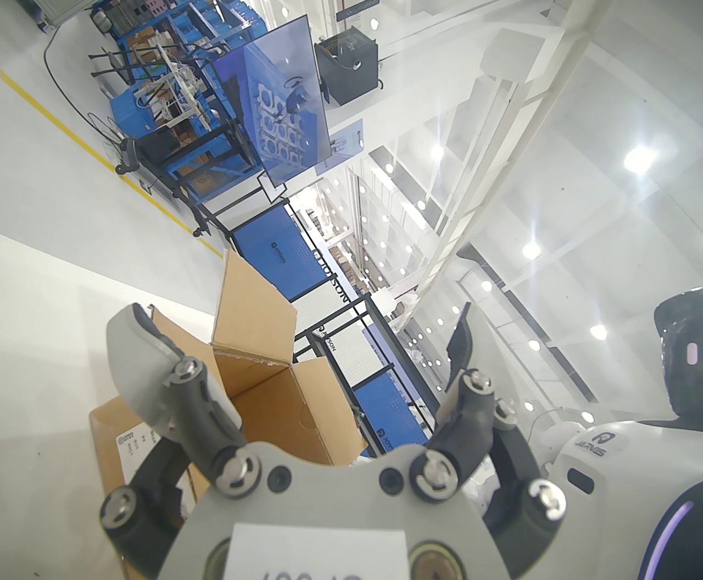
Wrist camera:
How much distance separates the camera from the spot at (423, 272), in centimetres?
Maybe 662.8 cm.
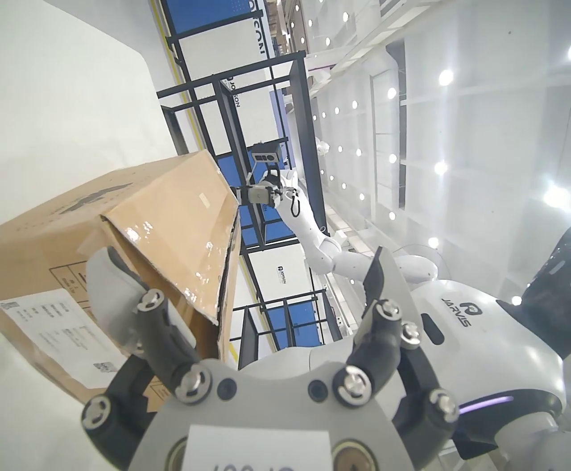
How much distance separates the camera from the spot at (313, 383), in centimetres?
Maybe 5.8 cm.
